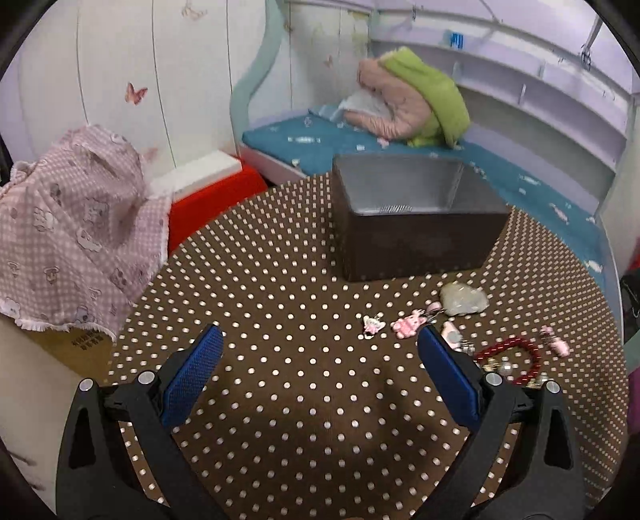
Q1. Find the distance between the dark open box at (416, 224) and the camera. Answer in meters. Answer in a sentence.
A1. From the lens, the dark open box at (416, 224) is about 0.157 meters away.

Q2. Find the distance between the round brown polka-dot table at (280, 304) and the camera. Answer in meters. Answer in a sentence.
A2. From the lens, the round brown polka-dot table at (280, 304) is about 0.183 meters away.

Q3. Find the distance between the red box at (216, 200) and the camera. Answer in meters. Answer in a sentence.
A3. From the lens, the red box at (216, 200) is about 1.056 meters away.

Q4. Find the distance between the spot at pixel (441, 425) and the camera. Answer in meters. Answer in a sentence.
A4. From the lens, the spot at pixel (441, 425) is about 0.114 meters away.

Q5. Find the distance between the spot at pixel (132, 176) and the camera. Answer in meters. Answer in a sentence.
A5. From the lens, the spot at pixel (132, 176) is about 0.727 meters away.

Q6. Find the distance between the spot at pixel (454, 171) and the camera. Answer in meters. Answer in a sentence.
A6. From the lens, the spot at pixel (454, 171) is about 0.225 meters away.

